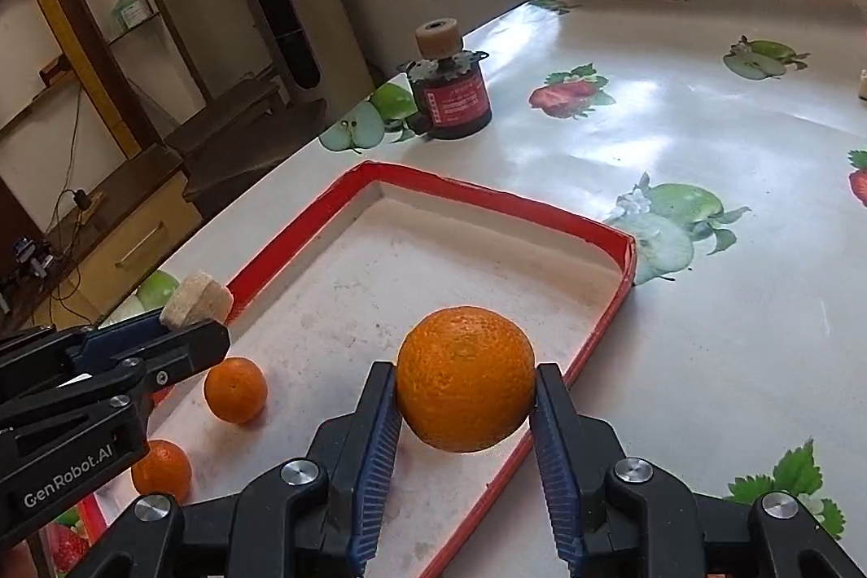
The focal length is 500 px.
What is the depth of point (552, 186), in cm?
32.6
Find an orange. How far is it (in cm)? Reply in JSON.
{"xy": [464, 372], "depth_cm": 10.4}
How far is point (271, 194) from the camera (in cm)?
37.8
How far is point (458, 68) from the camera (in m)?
0.367
